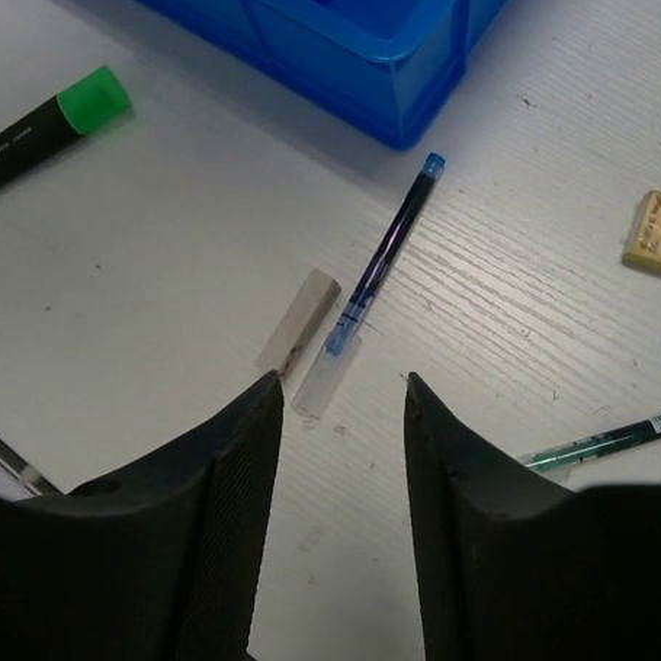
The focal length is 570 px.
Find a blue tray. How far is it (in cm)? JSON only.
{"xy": [374, 39], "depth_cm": 21.0}
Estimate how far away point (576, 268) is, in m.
0.268
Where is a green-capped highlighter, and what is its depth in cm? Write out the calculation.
Location: (90, 102)
Edge pixels: (27, 115), (52, 154)
Span in pixels = √((52 − 27)² + (154 − 115)²) = 46 px
Actual span ≈ 2.4 cm
Depth = focal length × actual span ÷ span in pixels = 570 × 2.4 ÷ 46 = 29.7 cm
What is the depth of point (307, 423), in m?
0.272
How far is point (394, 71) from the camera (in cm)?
22.3
